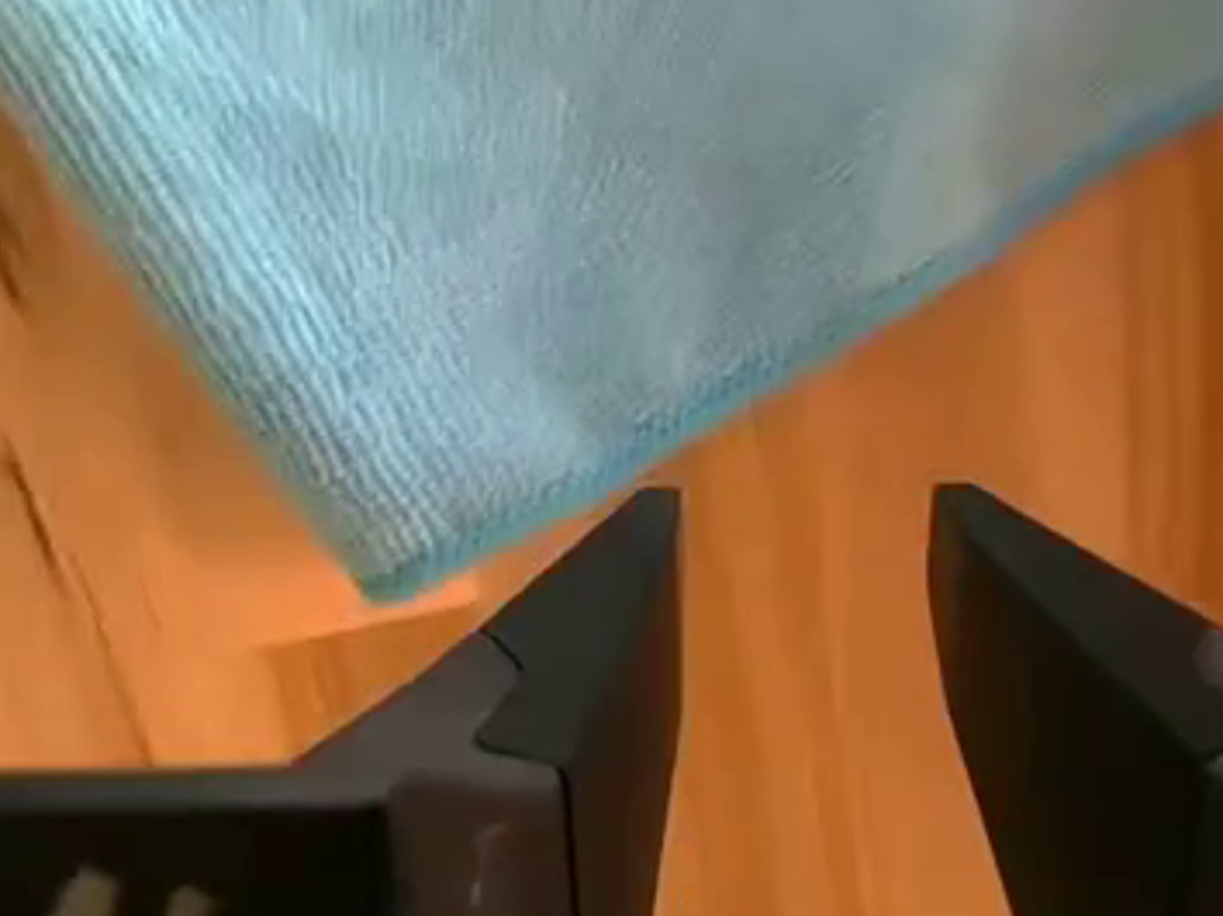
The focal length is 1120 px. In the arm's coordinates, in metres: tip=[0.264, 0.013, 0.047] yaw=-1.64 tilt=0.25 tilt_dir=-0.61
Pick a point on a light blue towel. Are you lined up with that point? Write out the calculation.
Light blue towel: at (547, 43)
Spot straight below the gripper: (723, 412)
Gap right in the picture ~ -0.026 m
Gap up in the picture ~ 0.052 m
Picture right, in the arm's axes = (cos(yaw), sin(yaw)) = (cos(-1.64), sin(-1.64)) = (-0.069, -0.998)
Picture up, in the arm's axes = (-sin(yaw), cos(yaw)) = (0.998, -0.069)
Move = gap right * picture right + gap up * picture up = -0.026 * (-0.069, -0.998) + 0.052 * (0.998, -0.069) = (0.054, 0.022) m
Goal = tip + move = (0.264, 0.013) + (0.054, 0.022) = (0.318, 0.035) m
Length of the move = sqrt(0.054**2 + 0.022**2) = 0.058 m
Lined up (within 0.02 m)? 0.058 >= 0.02, so no
